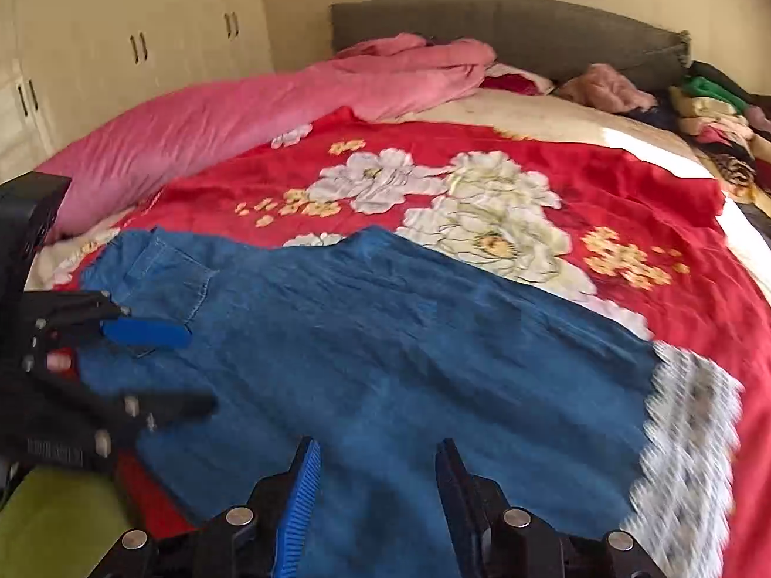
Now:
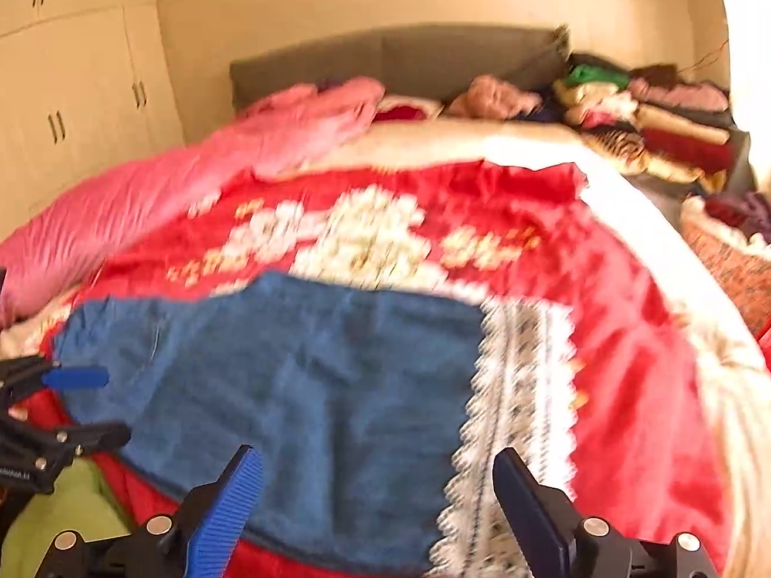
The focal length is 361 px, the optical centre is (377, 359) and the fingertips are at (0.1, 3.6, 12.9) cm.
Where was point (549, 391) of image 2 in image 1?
[714, 492]
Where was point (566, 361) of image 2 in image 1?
[727, 450]
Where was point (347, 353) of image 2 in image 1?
[476, 370]
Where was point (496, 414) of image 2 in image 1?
[661, 514]
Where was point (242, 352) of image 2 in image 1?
[327, 336]
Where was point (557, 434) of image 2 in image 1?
[713, 551]
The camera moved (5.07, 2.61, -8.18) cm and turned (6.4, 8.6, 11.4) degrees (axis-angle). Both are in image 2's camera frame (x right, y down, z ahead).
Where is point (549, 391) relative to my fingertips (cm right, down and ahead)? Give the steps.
Same point in image 1: (714, 492)
Lens distortion: too large to triangulate
Depth by eye ≈ 20.6 cm
Right of the camera ≈ 10.7 cm
Down from the camera ≈ 2.0 cm
From the fingertips = (right, down, depth) - fingertips = (10.7, 2.0, 20.6) - (0.1, 3.6, 12.9) = (10.6, -1.6, 7.7) cm
Between the fingers? no
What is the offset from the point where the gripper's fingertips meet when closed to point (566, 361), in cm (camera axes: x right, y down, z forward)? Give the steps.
Same point in image 1: (727, 450)
Lens distortion: too large to triangulate
Depth by eye ≈ 22.3 cm
Right of the camera ≈ 13.0 cm
Down from the camera ≈ 0.2 cm
From the fingertips = (right, down, depth) - fingertips = (13.0, 0.2, 22.3) - (0.1, 3.6, 12.9) = (12.9, -3.4, 9.4) cm
Between the fingers? no
